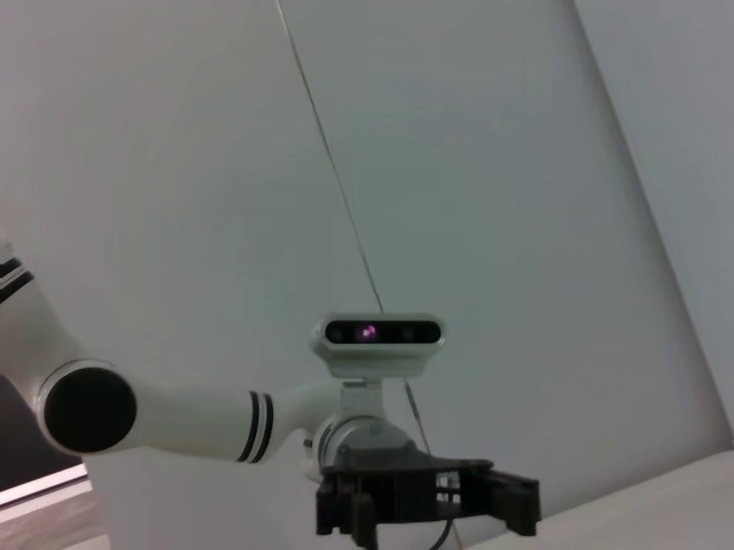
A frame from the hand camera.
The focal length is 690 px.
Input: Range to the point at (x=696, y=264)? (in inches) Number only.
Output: 32.6
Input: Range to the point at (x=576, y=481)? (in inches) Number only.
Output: 35.8
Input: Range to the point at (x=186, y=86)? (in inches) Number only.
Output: 32.6
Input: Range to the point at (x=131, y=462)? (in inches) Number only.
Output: 31.7
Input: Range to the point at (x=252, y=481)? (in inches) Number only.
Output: 32.6
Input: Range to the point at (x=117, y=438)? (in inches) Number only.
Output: 18.7
